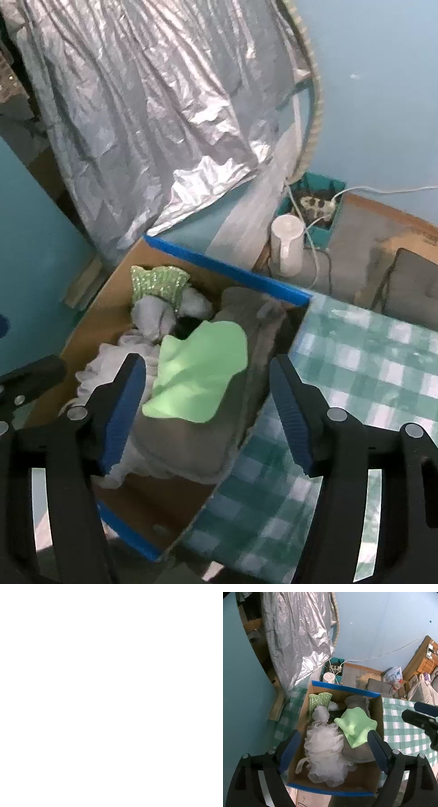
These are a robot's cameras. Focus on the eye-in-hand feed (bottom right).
With the grey cushion at (356,750) as zero, what's the depth of the cardboard box at (381,714)? (in cm) Answer in JSON.
Answer: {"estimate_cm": 6.3}
Depth estimate for the light green cloth at (355,724), please. (in cm) Answer in JSON.
Answer: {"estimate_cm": 25.0}
Compute the depth of the small pale grey cloth at (320,714) in camera coordinates. (in cm) Answer in JSON.
Answer: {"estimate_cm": 29.8}
